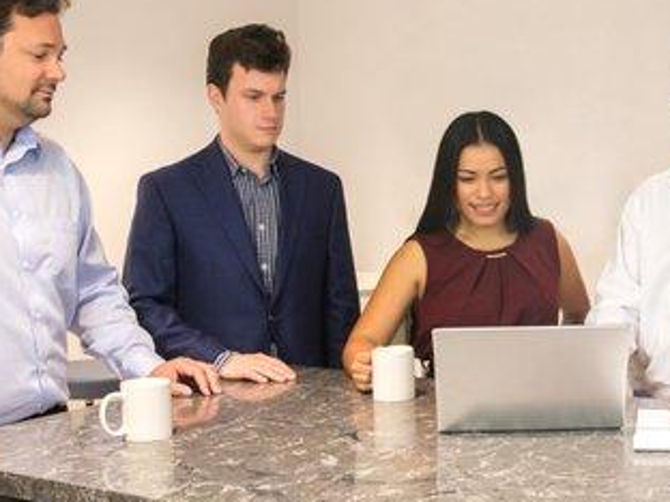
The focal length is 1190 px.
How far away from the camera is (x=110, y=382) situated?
11.8ft

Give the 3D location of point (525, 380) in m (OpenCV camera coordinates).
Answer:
(0.30, 0.20, 1.83)

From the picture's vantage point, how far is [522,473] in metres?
1.64

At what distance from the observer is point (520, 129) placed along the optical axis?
4922mm

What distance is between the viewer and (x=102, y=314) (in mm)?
2458

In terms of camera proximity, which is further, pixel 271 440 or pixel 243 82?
pixel 243 82

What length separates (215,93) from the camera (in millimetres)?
2831

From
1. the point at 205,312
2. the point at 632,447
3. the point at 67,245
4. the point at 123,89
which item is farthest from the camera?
the point at 123,89

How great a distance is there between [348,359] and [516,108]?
2.72 meters

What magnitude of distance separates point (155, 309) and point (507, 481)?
1304mm

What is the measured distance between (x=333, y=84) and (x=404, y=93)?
15.4 inches

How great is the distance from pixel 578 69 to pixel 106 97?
1.86m

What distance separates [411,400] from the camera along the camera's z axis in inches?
85.7

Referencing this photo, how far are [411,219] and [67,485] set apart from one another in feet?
12.2

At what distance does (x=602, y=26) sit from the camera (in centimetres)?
468

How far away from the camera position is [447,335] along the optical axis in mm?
1789

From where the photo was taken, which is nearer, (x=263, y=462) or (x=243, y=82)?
(x=263, y=462)

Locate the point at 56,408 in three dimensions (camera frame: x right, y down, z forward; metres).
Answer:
(-0.54, 0.31, 2.38)

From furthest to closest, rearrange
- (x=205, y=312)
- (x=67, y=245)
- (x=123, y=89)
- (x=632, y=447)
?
(x=123, y=89) → (x=205, y=312) → (x=67, y=245) → (x=632, y=447)

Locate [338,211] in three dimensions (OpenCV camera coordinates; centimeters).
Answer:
(1, -10, 294)

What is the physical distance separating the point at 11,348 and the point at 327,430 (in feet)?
2.12

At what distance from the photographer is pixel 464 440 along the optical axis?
1850 mm
